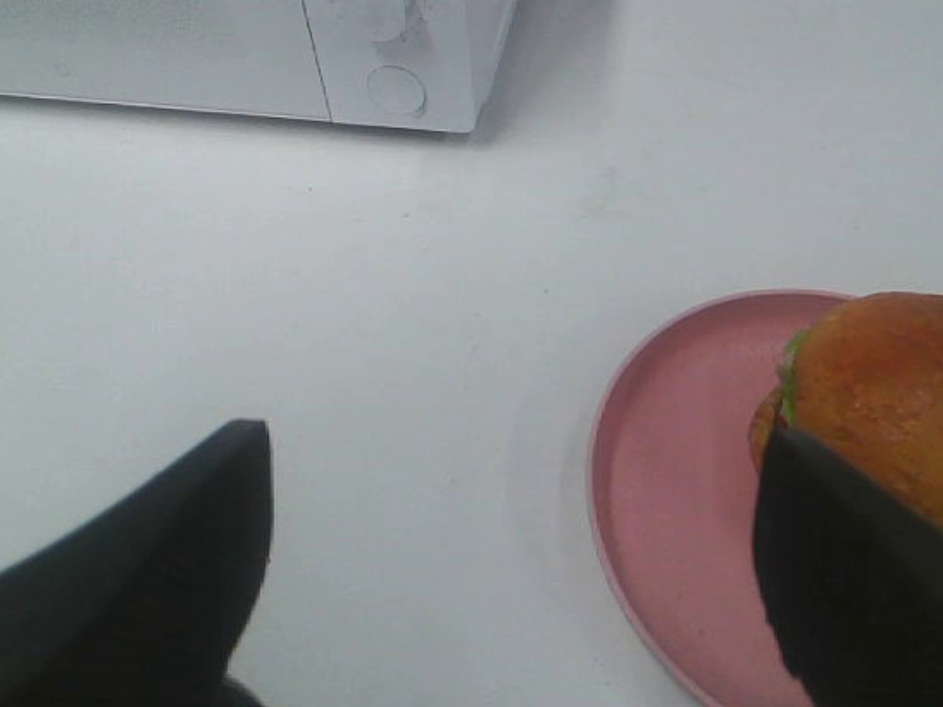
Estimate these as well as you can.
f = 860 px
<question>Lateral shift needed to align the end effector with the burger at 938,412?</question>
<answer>Right 5.8 inches</answer>
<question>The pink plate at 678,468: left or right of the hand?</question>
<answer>Right</answer>
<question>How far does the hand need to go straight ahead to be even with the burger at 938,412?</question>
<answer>Approximately 6.2 inches</answer>
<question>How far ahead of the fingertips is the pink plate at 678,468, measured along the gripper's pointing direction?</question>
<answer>Approximately 8.9 inches</answer>
